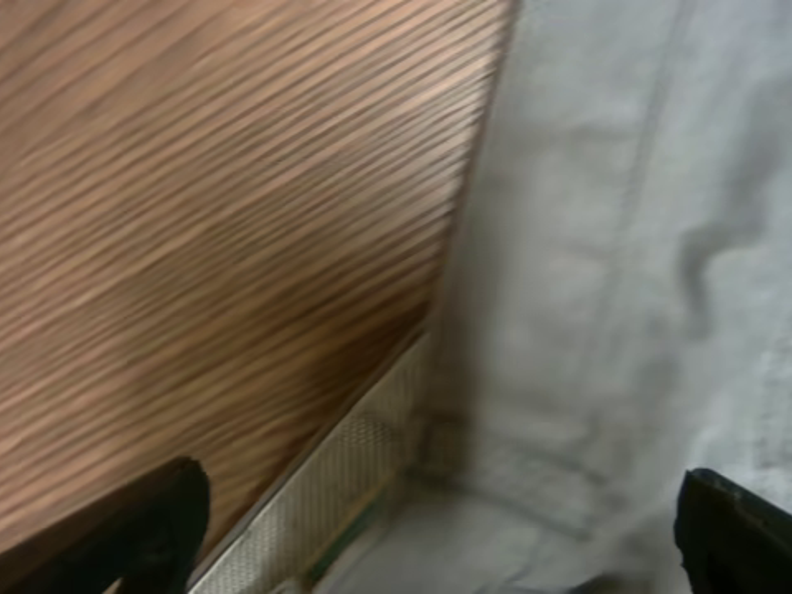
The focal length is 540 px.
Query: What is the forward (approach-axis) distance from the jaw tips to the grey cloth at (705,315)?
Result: 5.5 centimetres.
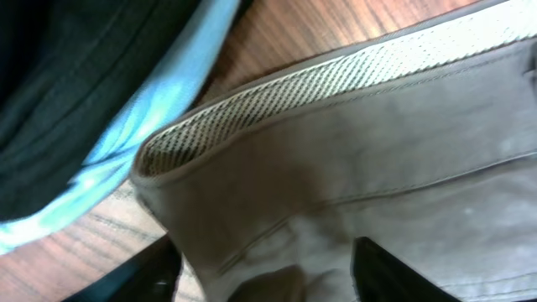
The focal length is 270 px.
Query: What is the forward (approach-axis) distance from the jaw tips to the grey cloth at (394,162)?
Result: 2.4 centimetres.
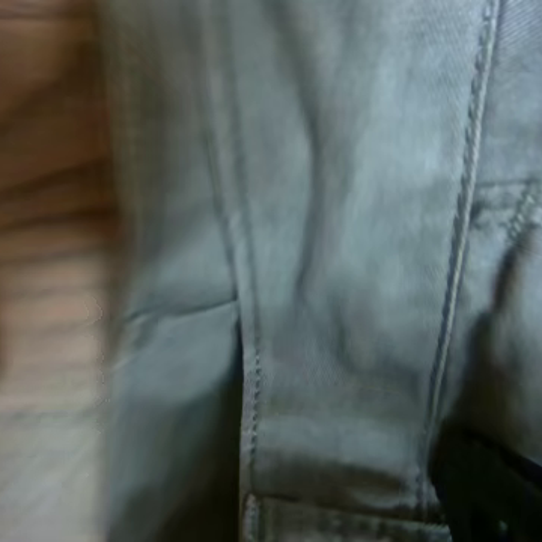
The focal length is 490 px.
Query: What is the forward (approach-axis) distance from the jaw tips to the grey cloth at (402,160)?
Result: 3.4 centimetres.
